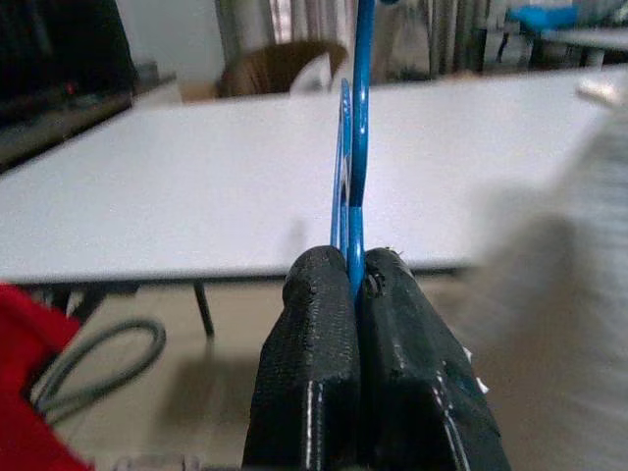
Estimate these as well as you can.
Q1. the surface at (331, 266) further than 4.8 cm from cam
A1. Yes

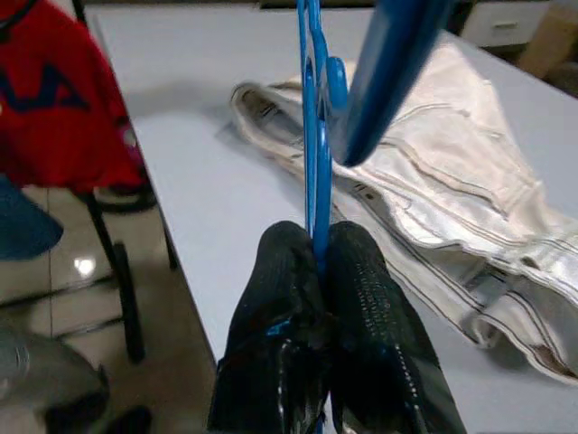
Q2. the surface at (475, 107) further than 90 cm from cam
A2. No

